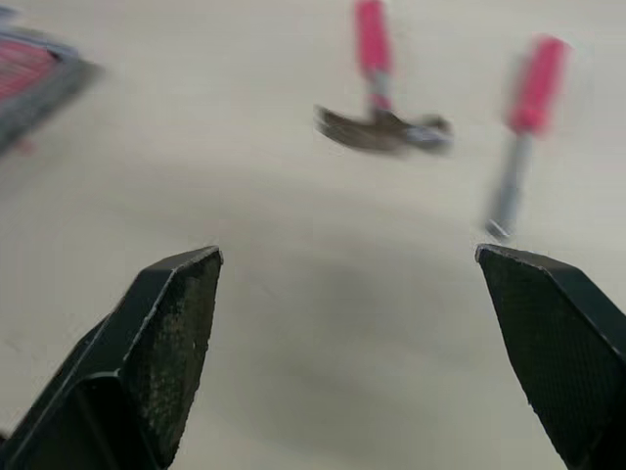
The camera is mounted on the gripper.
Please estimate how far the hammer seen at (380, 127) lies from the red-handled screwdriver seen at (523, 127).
83 millimeters

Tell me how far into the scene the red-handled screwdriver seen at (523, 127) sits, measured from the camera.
222 millimeters

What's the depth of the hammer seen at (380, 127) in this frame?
224 millimeters

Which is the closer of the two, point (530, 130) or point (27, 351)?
Point (27, 351)

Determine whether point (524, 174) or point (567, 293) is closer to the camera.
Point (567, 293)

